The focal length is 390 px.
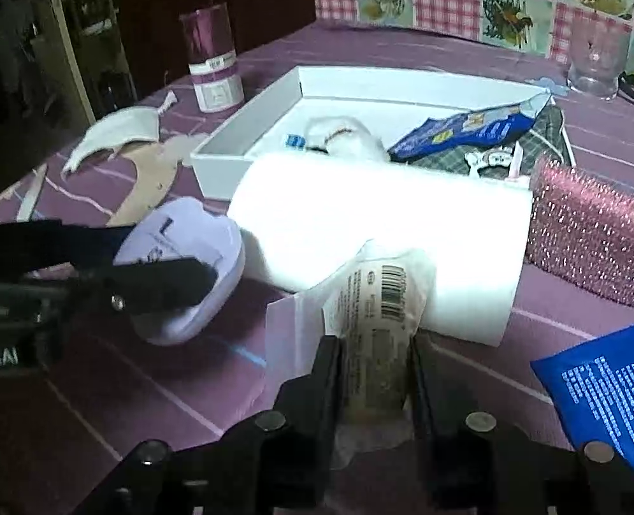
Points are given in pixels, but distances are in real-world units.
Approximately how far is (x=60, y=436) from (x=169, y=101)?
1.492 feet

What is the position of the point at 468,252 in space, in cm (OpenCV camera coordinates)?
(6.0, -0.2, 14.7)

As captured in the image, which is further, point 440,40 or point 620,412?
point 440,40

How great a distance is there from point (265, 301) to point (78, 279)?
0.381ft

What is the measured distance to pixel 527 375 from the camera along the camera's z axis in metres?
0.155

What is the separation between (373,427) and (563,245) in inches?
5.22

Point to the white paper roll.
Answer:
[376, 218]

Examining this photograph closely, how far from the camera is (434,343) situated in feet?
0.583

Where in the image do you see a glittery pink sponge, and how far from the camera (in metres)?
(619, 237), 0.131 metres

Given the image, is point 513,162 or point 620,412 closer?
point 620,412

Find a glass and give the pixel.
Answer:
(596, 58)

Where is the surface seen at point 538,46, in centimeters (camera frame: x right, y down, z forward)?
(34.1, -33.9, 48.2)

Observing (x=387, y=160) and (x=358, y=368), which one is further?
(x=387, y=160)

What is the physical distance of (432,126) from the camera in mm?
308

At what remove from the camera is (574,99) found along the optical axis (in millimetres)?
369

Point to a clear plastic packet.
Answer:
(381,300)

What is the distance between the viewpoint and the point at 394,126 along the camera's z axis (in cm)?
34.0

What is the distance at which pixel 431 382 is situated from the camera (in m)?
0.092

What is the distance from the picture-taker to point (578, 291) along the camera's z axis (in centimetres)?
18.1

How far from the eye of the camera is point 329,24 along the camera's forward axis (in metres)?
0.690

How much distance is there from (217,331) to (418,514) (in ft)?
0.439
